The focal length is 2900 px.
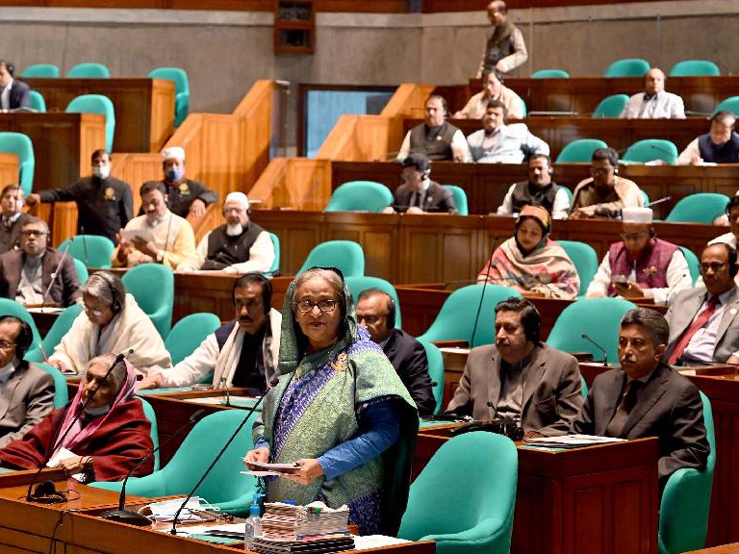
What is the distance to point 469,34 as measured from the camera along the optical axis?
75.2 feet

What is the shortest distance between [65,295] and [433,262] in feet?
7.50

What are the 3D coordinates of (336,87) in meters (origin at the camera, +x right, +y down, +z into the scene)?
(-0.27, -1.52, 23.20)

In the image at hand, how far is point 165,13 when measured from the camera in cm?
2292

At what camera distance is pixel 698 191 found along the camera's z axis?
14.6m

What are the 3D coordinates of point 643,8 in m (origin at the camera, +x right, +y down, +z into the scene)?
(2.03, -2.00, 21.54)

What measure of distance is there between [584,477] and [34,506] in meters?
1.52

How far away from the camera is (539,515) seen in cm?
695

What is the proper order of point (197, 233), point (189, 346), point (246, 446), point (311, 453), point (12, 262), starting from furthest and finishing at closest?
point (197, 233)
point (12, 262)
point (189, 346)
point (246, 446)
point (311, 453)

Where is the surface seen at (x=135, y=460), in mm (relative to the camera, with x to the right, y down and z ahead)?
(-591, 462, 7314)

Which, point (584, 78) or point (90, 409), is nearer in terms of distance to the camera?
point (90, 409)

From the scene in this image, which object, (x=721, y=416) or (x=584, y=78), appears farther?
(x=584, y=78)

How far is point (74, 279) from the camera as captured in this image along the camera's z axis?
12.7 m

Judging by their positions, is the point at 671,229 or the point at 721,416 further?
the point at 671,229

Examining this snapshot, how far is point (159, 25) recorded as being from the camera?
75.2 feet

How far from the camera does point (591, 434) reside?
25.9ft

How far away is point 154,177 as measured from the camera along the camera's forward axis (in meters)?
17.9

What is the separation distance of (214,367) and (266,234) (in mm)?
3862

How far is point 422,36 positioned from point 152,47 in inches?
86.0

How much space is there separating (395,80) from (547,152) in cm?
765

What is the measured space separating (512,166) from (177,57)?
25.2 feet

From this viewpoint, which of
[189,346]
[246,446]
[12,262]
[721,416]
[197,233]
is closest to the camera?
[246,446]

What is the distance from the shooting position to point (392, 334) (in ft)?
29.4
